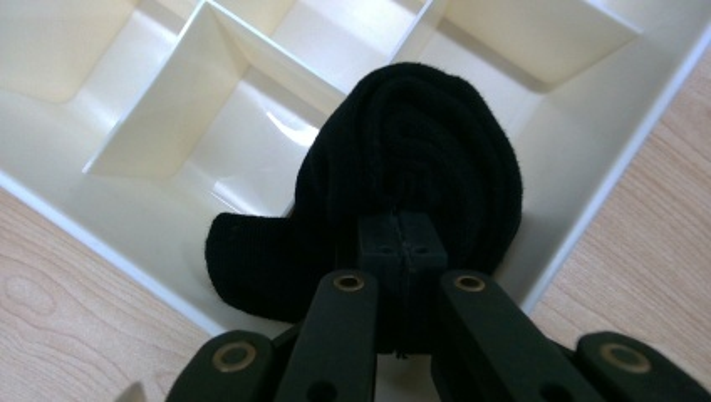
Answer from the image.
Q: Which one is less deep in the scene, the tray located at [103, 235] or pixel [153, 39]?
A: The tray located at [103, 235].
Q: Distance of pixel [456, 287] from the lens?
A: 0.069 m.
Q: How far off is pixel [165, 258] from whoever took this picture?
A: 0.092 m.
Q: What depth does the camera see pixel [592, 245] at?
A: 0.154 m.
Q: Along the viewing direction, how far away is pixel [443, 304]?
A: 0.069 m.
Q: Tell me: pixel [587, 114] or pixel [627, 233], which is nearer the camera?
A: Pixel [587, 114].
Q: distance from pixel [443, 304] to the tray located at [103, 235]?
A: 0.076 m.
